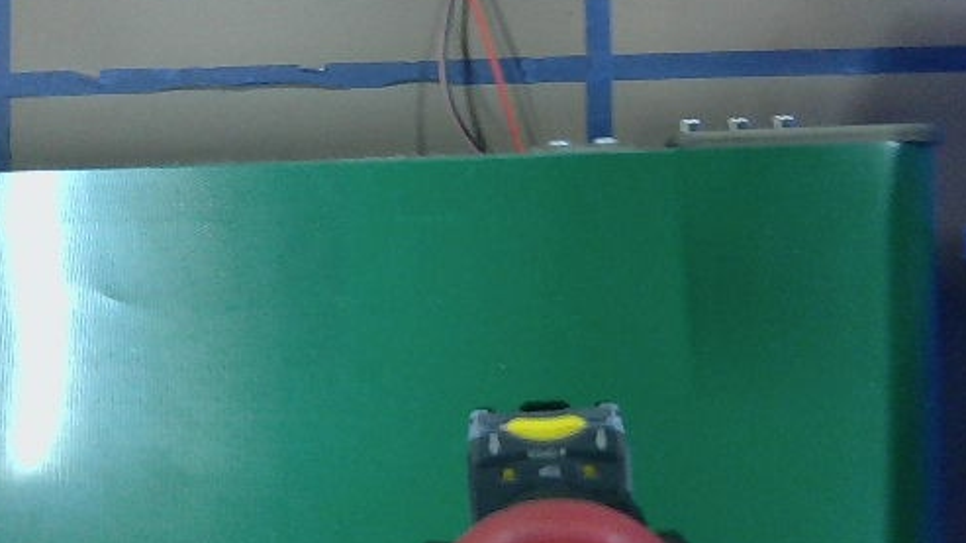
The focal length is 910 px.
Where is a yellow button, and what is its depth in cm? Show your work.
Pixel: (530, 428)
Opposite edges: (506, 430), (584, 426)
Apparent size = √((584 − 506)² + (430 − 426)²) = 78 px
True size ≈ 1.4 cm
Distance from the camera = focal length × true size / apparent size = 910 × 1.4 / 78 = 16.3 cm
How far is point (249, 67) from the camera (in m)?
0.35
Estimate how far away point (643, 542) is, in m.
0.13
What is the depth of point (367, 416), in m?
0.28
